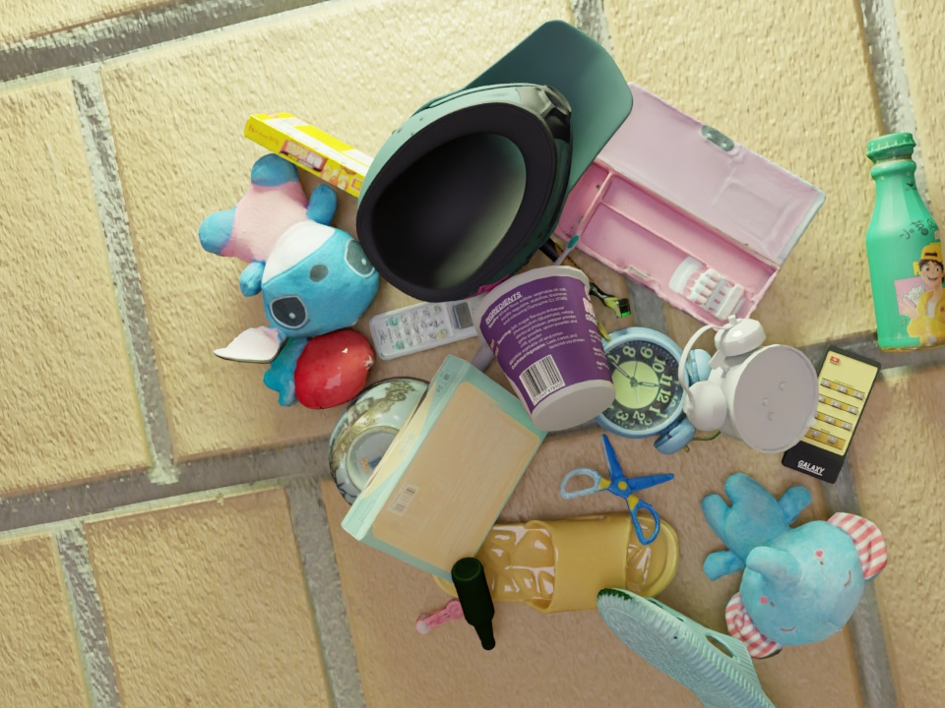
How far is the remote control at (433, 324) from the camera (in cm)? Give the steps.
Edge pixels: (369, 329), (483, 297)
Actual size across the line of sight ~ 12.6 cm
Size in the image = sqrt((483 - 369)**2 + (329 - 297)**2) = 118 px
Focal length ~ 900 px
Distance = focal length * actual size / size in the image = 900 * 12.6 / 118 = 96.1 cm
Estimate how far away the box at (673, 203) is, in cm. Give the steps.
Edge pixels: (593, 160), (780, 267)
Actual size across the line of sight ~ 21.9 cm
Size in the image = sqrt((780 - 593)**2 + (267 - 160)**2) = 215 px
Distance = focal length * actual size / size in the image = 900 * 21.9 / 215 = 91.7 cm
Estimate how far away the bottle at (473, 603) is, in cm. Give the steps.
Edge pixels: (463, 558), (489, 650)
Actual size across the line of sight ~ 9.8 cm
Size in the image = sqrt((489 - 463)**2 + (650 - 558)**2) = 96 px
Distance = focal length * actual size / size in the image = 900 * 9.8 / 96 = 91.9 cm
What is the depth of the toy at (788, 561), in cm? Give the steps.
Edge pixels: (702, 565), (885, 565)
Actual size across the line of sight ~ 18.1 cm
Size in the image = 885 - 702 = 183 px
Distance = focal length * actual size / size in the image = 900 * 18.1 / 183 = 89.0 cm
